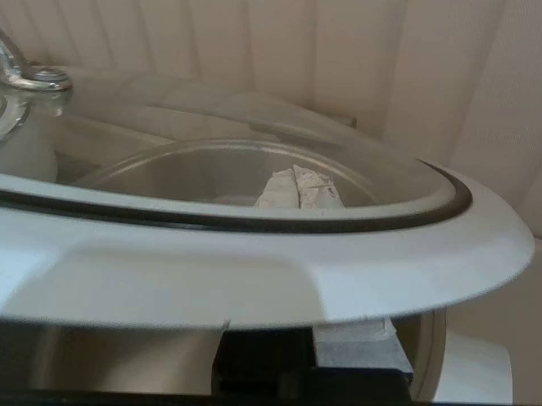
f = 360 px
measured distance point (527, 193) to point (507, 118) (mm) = 81
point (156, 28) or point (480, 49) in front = point (480, 49)
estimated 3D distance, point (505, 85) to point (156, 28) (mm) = 387
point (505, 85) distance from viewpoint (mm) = 294
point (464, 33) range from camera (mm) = 286
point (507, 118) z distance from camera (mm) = 309
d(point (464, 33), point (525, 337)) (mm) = 262
